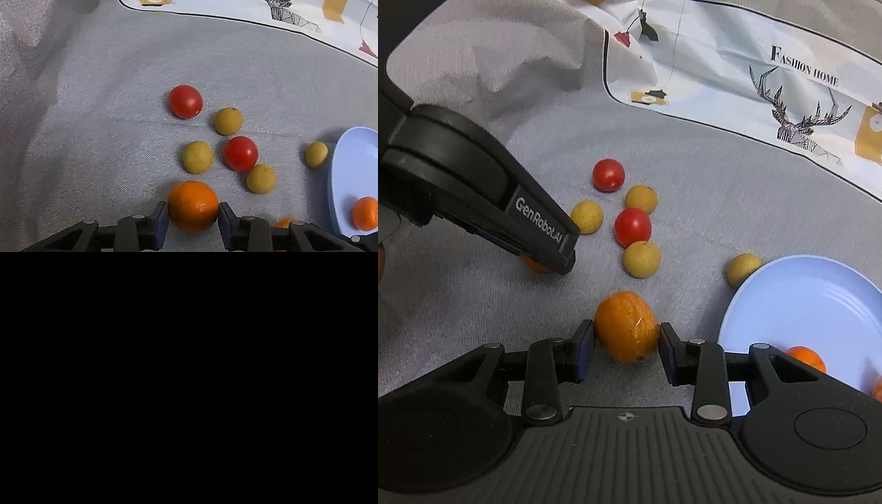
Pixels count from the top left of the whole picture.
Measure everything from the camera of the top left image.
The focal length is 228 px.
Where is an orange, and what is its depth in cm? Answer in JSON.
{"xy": [193, 206], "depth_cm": 14.0}
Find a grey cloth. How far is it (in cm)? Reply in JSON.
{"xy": [63, 132], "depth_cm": 18.3}
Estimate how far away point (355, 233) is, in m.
0.193
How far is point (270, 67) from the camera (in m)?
0.281
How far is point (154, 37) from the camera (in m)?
0.267
